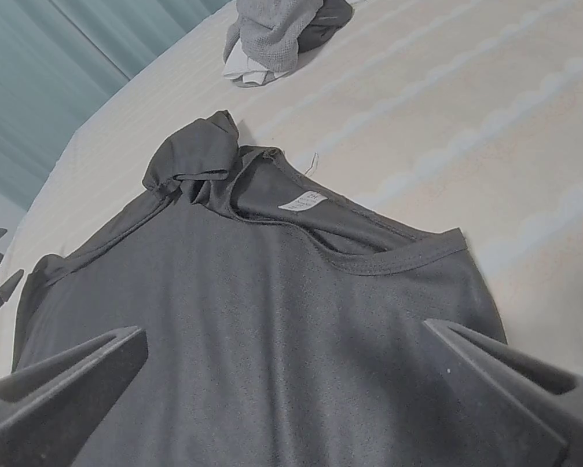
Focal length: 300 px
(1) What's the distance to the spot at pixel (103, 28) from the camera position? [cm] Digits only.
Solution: 113.0
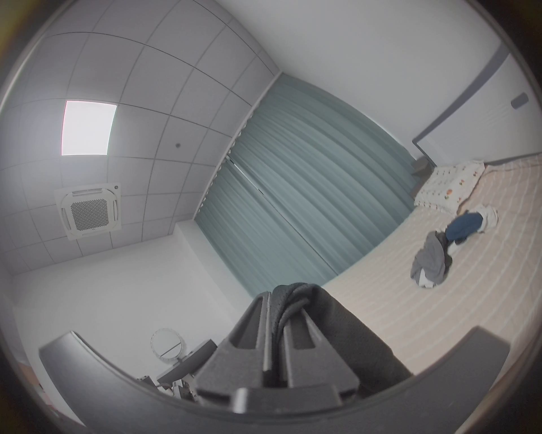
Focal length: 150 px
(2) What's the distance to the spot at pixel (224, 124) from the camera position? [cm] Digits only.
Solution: 194.1
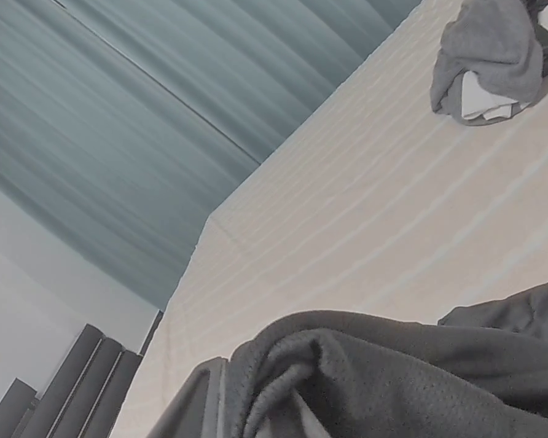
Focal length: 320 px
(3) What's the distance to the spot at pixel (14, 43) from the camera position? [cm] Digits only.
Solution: 141.0
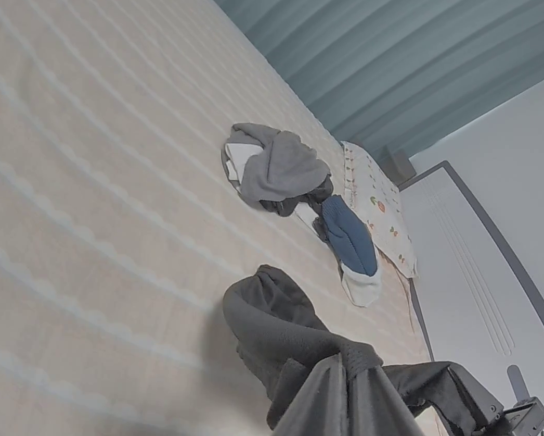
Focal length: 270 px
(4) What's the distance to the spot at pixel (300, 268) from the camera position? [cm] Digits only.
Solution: 55.7
